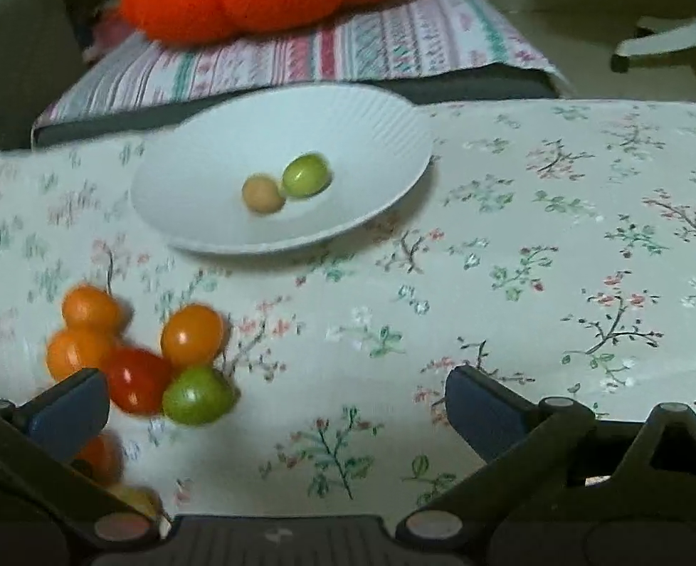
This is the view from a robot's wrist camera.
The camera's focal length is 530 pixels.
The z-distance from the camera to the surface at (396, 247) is 32.7 cm.
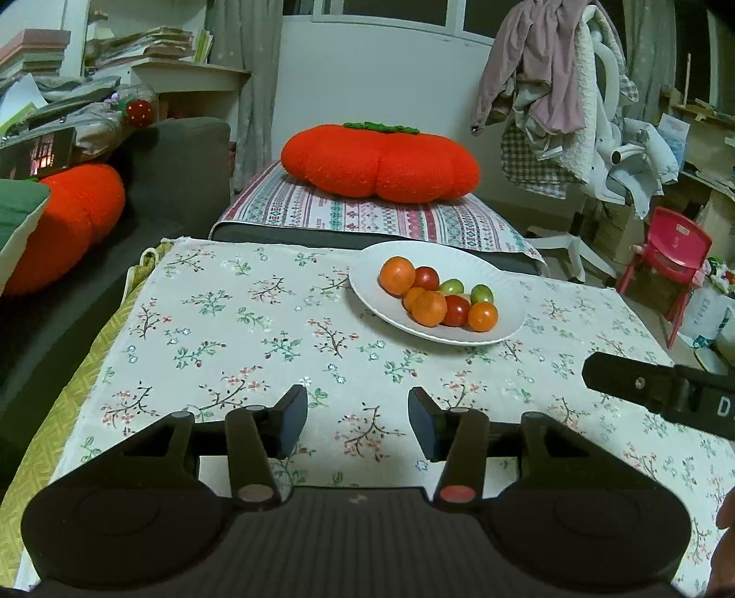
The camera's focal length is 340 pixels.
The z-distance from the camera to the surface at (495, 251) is 52.6 cm.
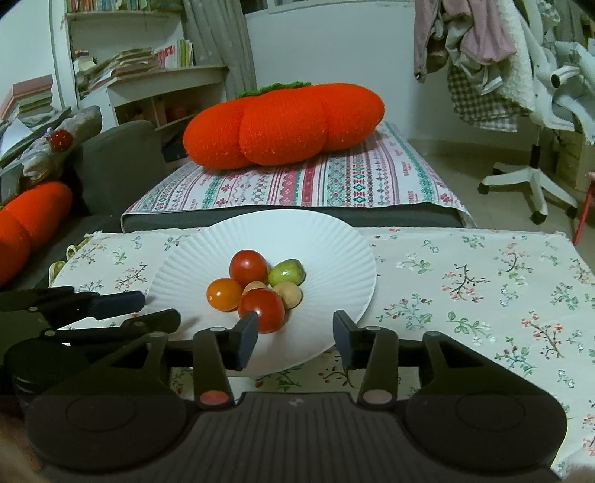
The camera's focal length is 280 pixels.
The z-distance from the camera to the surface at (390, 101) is 145.6 cm.
